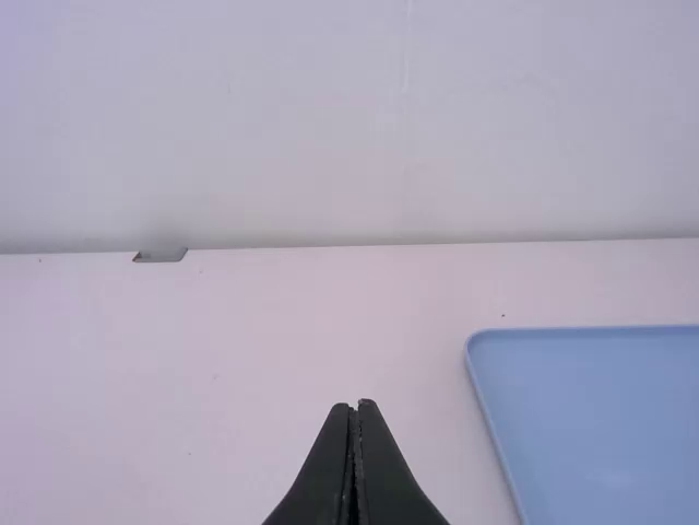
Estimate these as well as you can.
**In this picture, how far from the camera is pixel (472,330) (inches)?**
About 17 in.

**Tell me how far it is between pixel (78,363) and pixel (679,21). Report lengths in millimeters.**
Around 728 mm, point to point.

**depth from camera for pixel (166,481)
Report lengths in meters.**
Its depth is about 0.29 m.

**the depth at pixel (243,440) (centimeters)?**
32 cm or so.

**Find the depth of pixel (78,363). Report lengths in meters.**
Estimated at 0.39 m.

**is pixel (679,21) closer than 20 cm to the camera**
no

